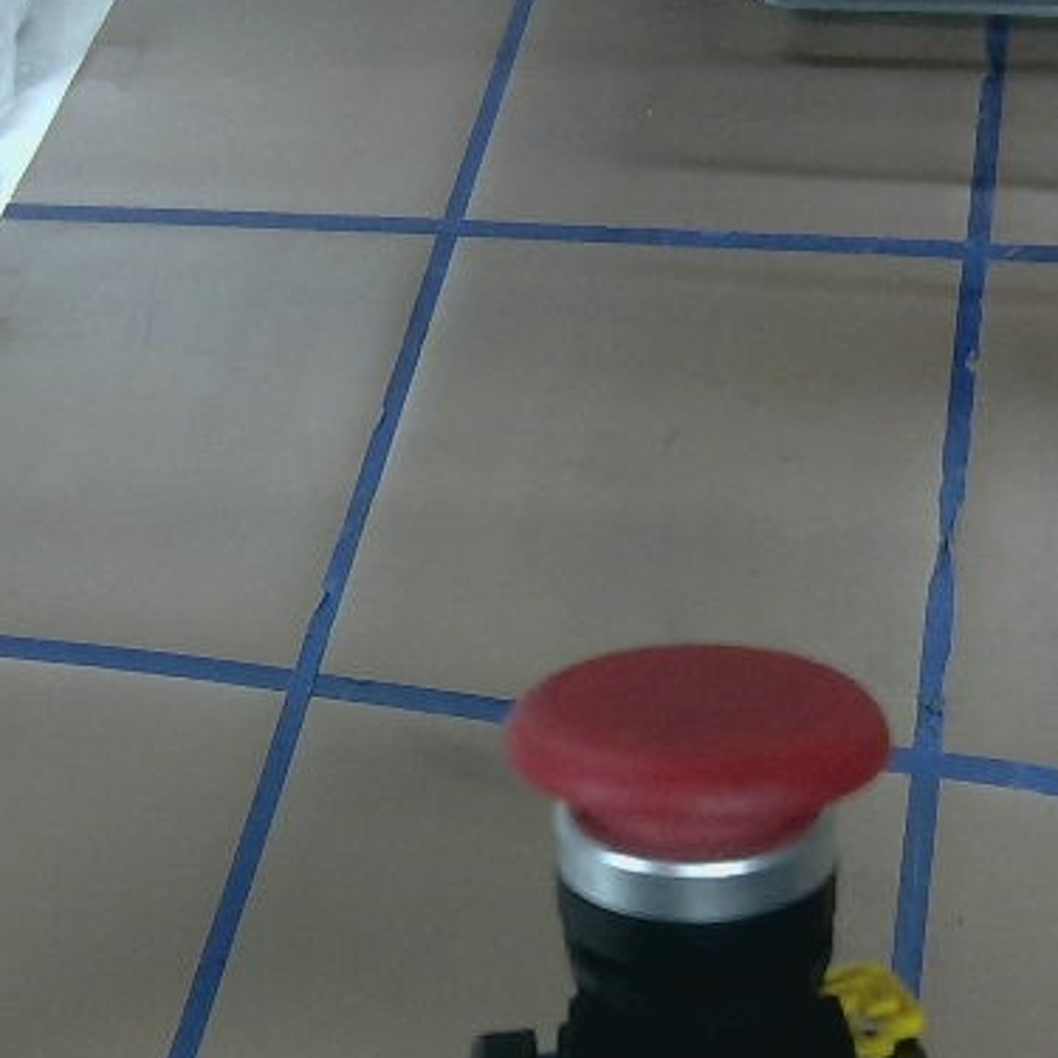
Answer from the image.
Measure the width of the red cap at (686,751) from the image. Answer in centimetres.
3.7
